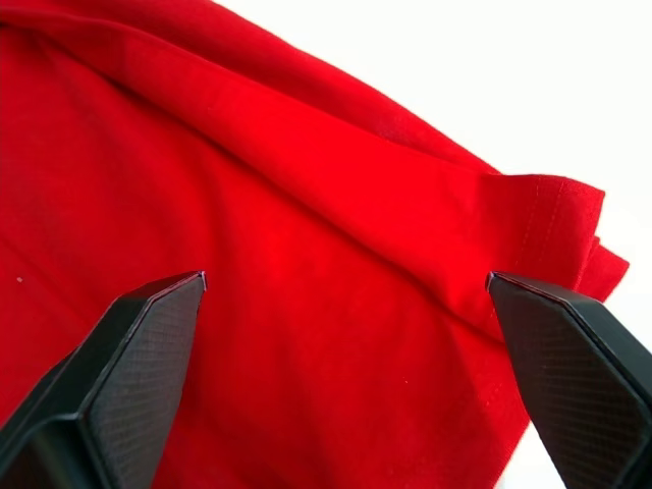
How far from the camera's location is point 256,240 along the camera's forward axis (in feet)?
0.435

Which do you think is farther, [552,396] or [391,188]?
[391,188]

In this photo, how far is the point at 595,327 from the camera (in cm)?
6.5

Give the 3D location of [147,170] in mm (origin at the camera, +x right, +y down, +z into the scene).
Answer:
(-61, -24, 136)

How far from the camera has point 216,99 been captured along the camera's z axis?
143 millimetres

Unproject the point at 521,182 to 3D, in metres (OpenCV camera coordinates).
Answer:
(0.060, -0.018, 0.121)

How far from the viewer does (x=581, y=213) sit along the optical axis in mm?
110

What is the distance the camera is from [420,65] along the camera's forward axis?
167 mm

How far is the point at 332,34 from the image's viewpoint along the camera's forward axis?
176 millimetres

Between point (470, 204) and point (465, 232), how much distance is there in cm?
1.1

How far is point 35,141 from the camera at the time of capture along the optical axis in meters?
0.141

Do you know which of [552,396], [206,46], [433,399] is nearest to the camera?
[552,396]

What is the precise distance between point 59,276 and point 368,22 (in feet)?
0.529

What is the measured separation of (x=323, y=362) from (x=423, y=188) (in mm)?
66

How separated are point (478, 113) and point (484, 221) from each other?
5.2 centimetres

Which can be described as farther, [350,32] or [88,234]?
[350,32]

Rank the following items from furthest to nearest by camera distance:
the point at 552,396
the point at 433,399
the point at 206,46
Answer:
the point at 206,46 > the point at 433,399 > the point at 552,396

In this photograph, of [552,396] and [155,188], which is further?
[155,188]

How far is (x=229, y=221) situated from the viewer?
0.136 metres

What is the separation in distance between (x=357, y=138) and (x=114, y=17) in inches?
4.52

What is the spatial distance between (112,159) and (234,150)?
43mm

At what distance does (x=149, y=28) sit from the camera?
163 mm

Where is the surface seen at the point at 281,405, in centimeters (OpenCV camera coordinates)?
(-1.2, 4.5, 11.0)
